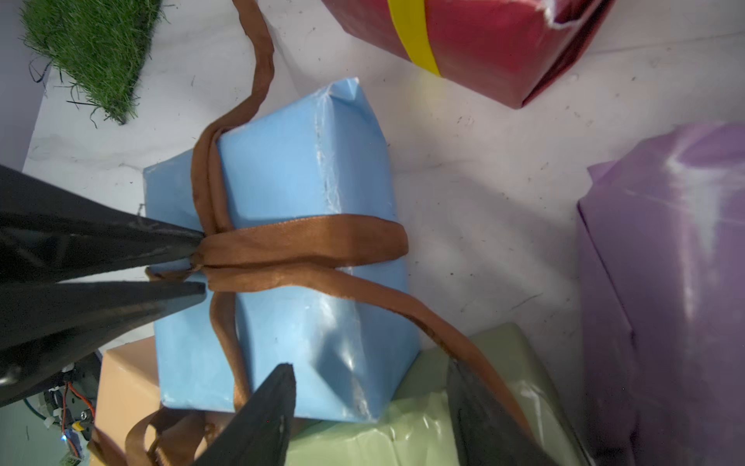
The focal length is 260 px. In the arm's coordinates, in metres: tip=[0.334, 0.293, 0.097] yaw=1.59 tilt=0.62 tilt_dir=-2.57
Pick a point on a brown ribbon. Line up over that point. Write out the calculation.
Brown ribbon: pixel (293, 253)
Where the gripper would land: (379, 363)
Gap right in the picture ~ -0.032 m
Gap up in the picture ~ 0.042 m
Picture right, in the arm's axes = (cos(yaw), sin(yaw)) = (cos(1.59), sin(1.59)) = (-0.019, 1.000)
Picture up, in the arm's axes = (-sin(yaw), cos(yaw)) = (-1.000, -0.019)
Move = gap right * picture right + gap up * picture up = -0.032 * (-0.019, 1.000) + 0.042 * (-1.000, -0.019) = (-0.041, -0.033) m
New position = tip + move = (0.334, 0.293) + (-0.041, -0.033) = (0.293, 0.260) m
Distance to move = sqrt((-0.041)**2 + (-0.033)**2) = 0.053 m
Lined up before the move (within 0.02 m)? 0.053 >= 0.02, so no
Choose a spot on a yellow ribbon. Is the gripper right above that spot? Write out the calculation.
Yellow ribbon: pixel (407, 18)
Where the gripper would land: (379, 363)
Gap right in the picture ~ 0.010 m
Gap up in the picture ~ 0.140 m
Picture right, in the arm's axes = (cos(yaw), sin(yaw)) = (cos(1.59), sin(1.59)) = (-0.019, 1.000)
Picture up, in the arm's axes = (-sin(yaw), cos(yaw)) = (-1.000, -0.019)
Move = gap right * picture right + gap up * picture up = 0.010 * (-0.019, 1.000) + 0.140 * (-1.000, -0.019) = (-0.140, 0.007) m
New position = tip + move = (0.334, 0.293) + (-0.140, 0.007) = (0.194, 0.300) m
Distance to move = sqrt((-0.140)**2 + 0.007**2) = 0.140 m
Lined up (within 0.02 m)? 0.140 >= 0.02, so no
